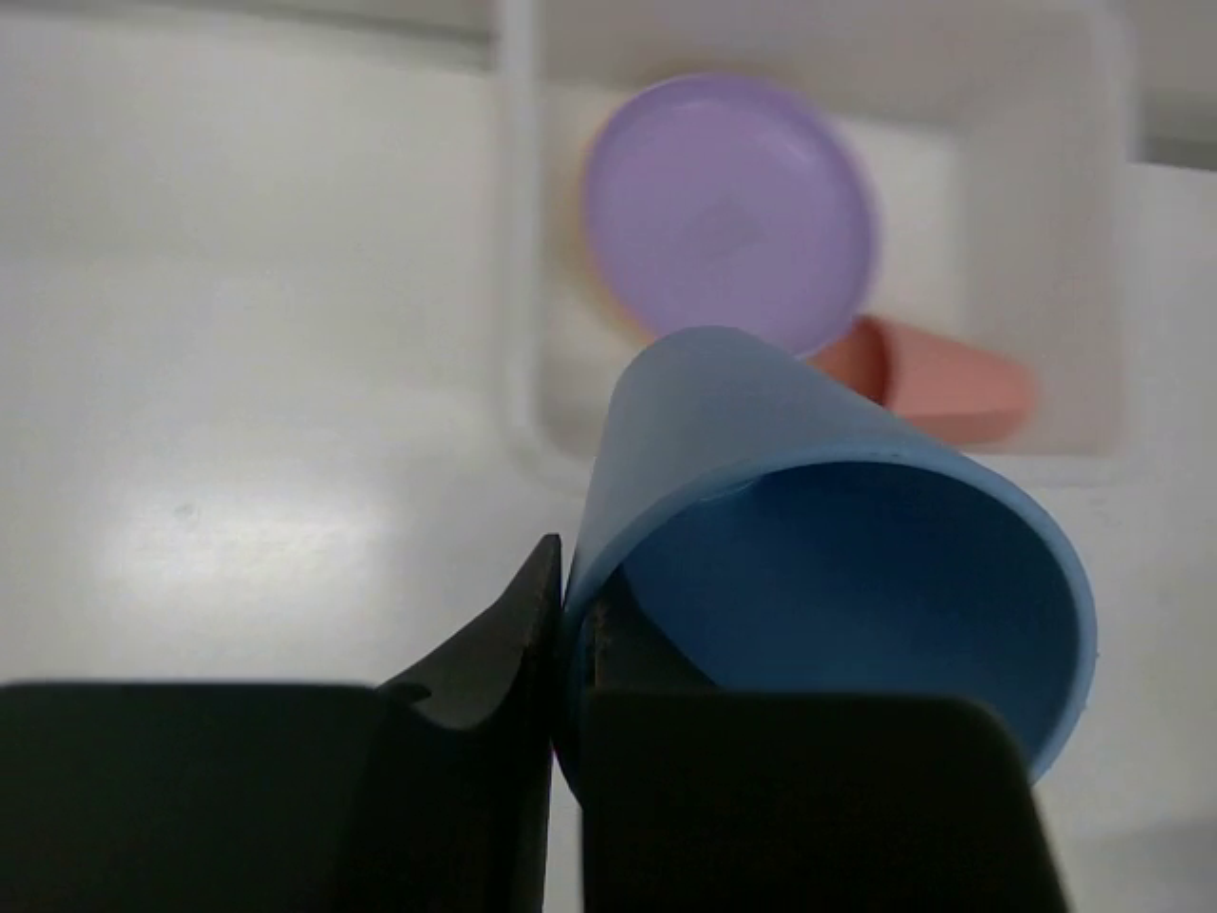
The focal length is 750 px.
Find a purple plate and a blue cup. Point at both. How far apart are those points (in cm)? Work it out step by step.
Purple plate: at (729, 217), depth ≈ 49.5 cm
Blue cup: at (809, 546), depth ≈ 18.6 cm
Difference across the image ≈ 18.6 cm
Depth difference = 49.5 - 18.6 = 30.9 cm
Total distance = √(difference across the image² + depth difference²) = √(18.6² + 30.9²) = 36.1 cm
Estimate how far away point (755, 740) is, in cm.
3.3
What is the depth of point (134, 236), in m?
0.423
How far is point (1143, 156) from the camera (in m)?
0.630
